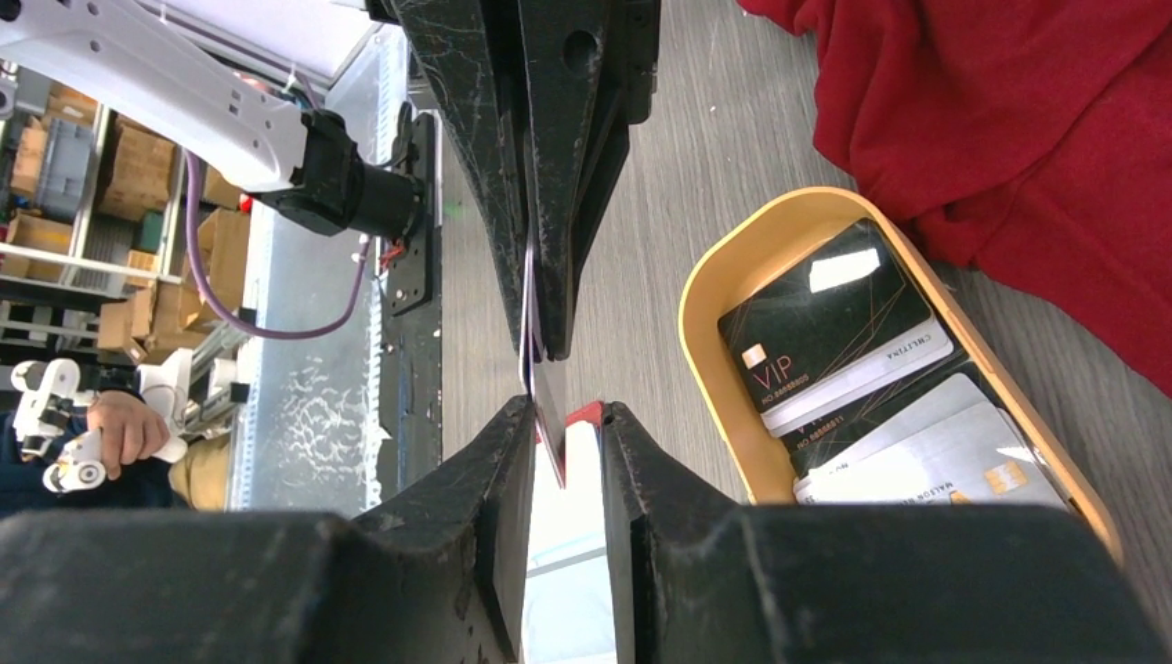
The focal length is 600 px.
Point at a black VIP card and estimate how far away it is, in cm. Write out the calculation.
Location: (836, 310)
Edges: (786, 271), (861, 383)
Apparent size = √((861 - 786)² + (383 - 271)²) = 135 px
Physical size ≈ 6.2 cm
Distance = focal length × physical size / apparent size = 600 × 6.2 / 135 = 27.6 cm
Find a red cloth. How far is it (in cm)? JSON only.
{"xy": [994, 125], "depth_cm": 22.9}
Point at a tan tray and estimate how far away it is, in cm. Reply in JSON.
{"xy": [811, 213], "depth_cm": 26.4}
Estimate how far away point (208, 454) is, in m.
1.002
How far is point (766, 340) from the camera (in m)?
0.284
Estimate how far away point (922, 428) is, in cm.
23.2
